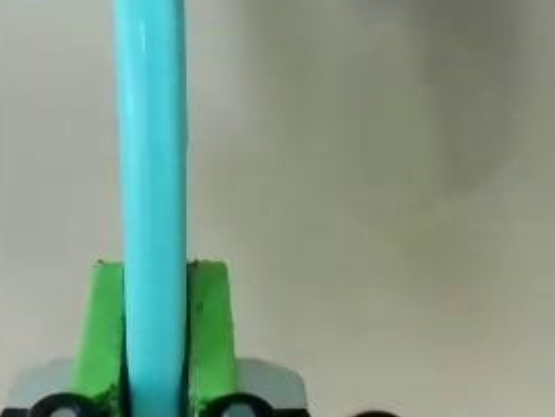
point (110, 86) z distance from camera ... 22.6 centimetres.
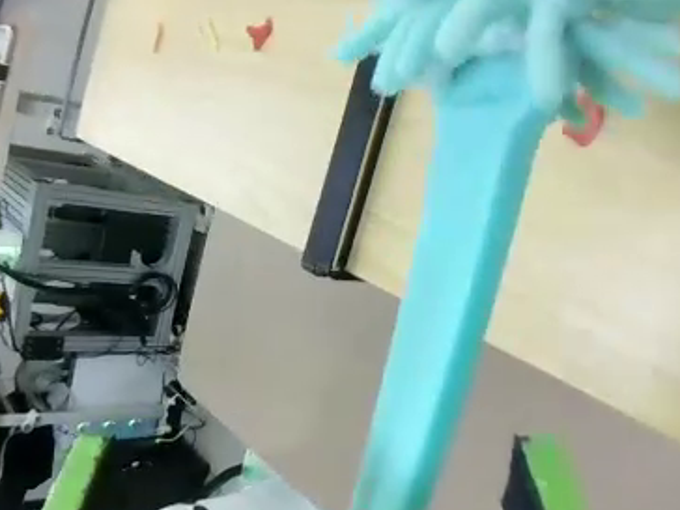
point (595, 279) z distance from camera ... 26.4 centimetres.
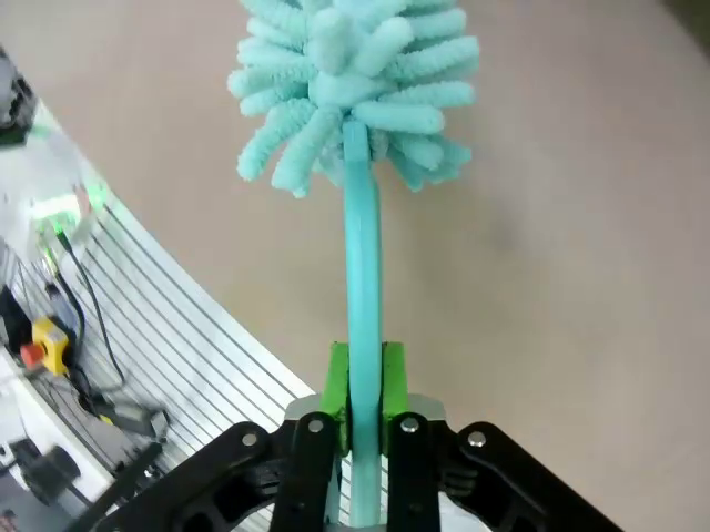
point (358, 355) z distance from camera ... 11.2 centimetres.
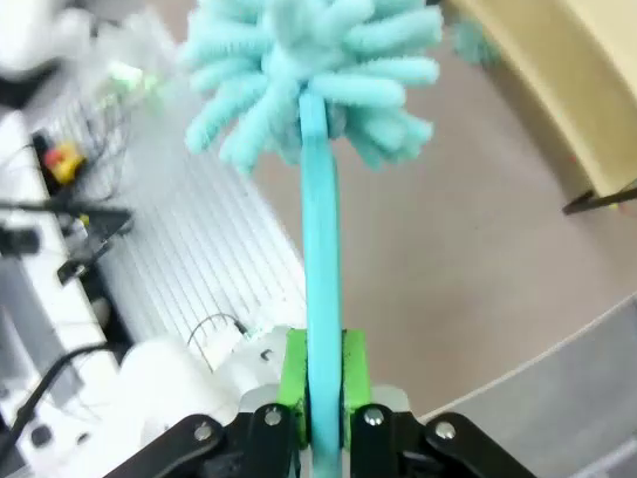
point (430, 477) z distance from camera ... 9.0 centimetres.
